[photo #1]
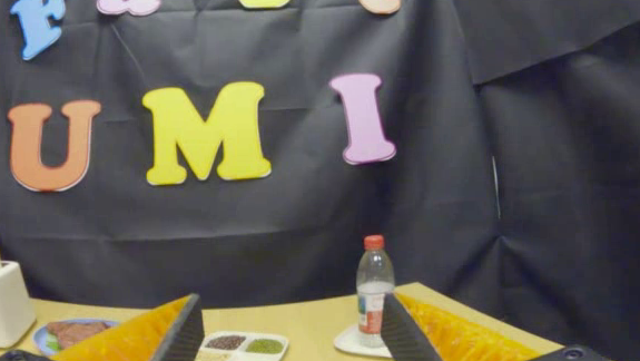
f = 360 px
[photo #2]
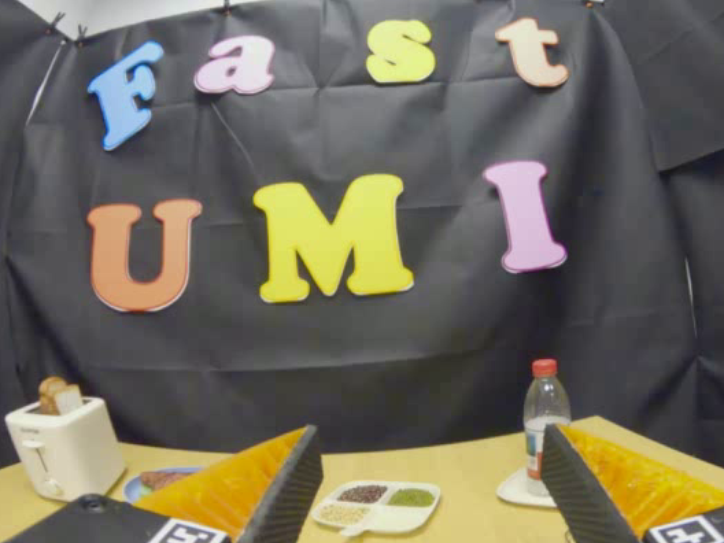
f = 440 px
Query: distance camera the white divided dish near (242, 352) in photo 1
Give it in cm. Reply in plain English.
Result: 54.0 centimeters or so.
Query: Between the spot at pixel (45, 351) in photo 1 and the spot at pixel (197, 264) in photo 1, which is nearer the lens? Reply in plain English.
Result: The spot at pixel (45, 351) in photo 1 is nearer the lens.
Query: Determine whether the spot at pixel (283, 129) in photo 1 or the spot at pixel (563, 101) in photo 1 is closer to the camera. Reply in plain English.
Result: The spot at pixel (563, 101) in photo 1 is closest.
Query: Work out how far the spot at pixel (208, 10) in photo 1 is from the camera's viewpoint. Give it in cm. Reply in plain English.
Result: The spot at pixel (208, 10) in photo 1 sits about 93.2 centimeters away.
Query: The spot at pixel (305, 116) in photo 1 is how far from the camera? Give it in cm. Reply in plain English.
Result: About 103.2 centimeters from the camera.
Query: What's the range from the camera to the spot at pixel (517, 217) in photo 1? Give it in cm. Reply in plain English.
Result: 96.4 centimeters from the camera.
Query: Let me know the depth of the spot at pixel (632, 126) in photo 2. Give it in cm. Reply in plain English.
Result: The camera is 92.6 centimeters from the spot at pixel (632, 126) in photo 2.
